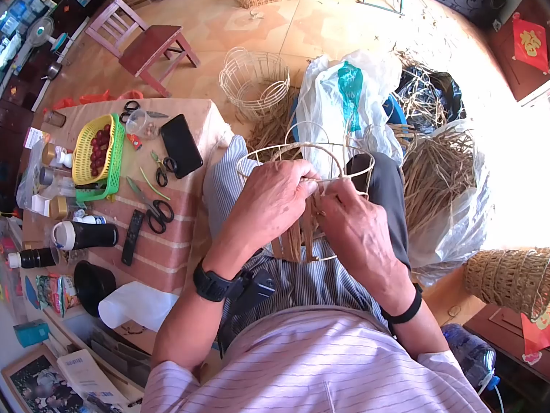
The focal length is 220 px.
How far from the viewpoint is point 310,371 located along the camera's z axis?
211 mm

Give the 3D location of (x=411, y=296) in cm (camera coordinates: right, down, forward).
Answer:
(19.5, 12.7, 25.5)

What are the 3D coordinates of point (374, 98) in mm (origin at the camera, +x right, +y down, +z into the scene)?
(375, -404, 703)

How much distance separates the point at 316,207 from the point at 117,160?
54.1cm

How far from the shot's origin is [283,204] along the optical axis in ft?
0.784

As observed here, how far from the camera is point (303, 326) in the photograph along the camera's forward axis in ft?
0.935

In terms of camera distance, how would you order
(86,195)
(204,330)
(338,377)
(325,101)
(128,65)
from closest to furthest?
(338,377), (204,330), (86,195), (325,101), (128,65)

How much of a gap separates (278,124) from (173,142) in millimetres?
535

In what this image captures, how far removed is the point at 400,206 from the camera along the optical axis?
40.9cm

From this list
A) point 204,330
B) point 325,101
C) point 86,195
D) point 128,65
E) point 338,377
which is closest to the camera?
point 338,377

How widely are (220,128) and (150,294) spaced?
1.559 feet

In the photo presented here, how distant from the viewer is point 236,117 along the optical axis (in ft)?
3.070

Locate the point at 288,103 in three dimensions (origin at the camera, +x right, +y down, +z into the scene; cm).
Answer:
(6.1, -45.2, 90.0)

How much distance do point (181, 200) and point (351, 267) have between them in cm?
40.2

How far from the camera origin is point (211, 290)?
224mm

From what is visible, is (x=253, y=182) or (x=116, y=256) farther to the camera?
(x=116, y=256)

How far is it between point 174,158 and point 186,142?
0.162ft

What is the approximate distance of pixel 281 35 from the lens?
0.955m

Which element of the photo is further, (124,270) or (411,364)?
(124,270)

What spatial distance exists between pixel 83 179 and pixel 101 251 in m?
0.224

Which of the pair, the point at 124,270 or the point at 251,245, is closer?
the point at 251,245

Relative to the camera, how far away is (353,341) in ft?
0.826

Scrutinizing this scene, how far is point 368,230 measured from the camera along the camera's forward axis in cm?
25.4
